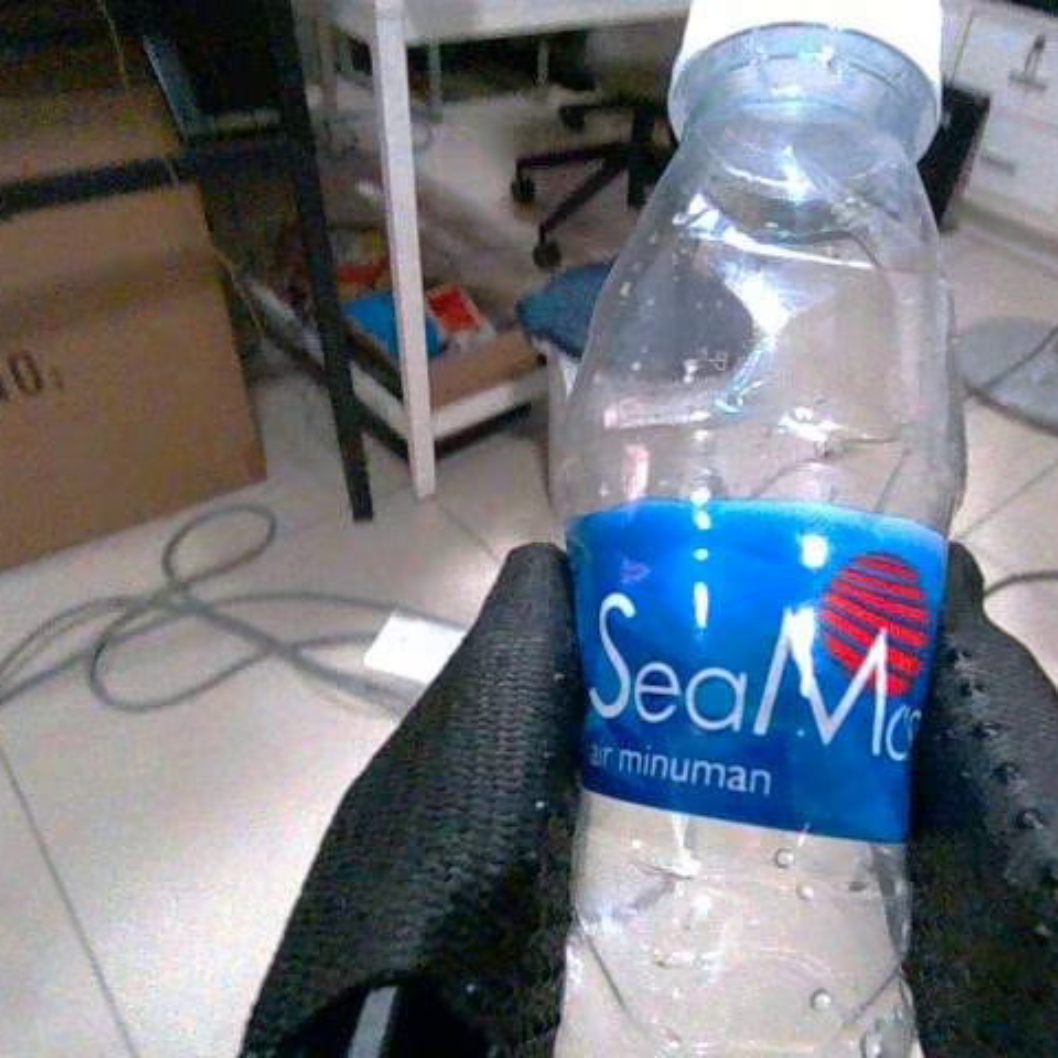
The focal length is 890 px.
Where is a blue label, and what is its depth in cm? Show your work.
Location: (754, 633)
Endpoints: (578, 634), (927, 685)
Span in the image = sqrt((927 - 578)^2 + (685 - 634)^2) = 353 px
Real span ≈ 2.9 cm
Depth = focal length * real span / span in the image = 890 * 2.9 / 353 = 7.3 cm
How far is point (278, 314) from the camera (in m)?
1.272
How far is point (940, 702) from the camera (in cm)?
7.3
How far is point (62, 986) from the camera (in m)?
0.726
